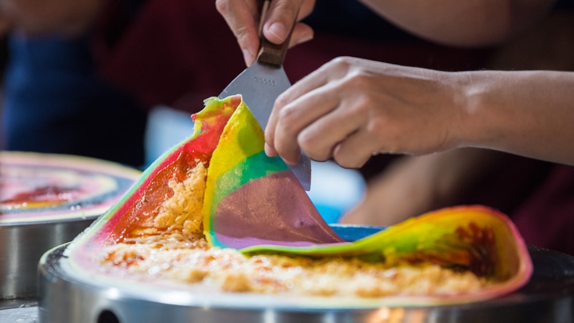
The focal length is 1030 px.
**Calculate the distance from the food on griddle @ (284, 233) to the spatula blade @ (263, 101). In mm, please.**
~92 mm

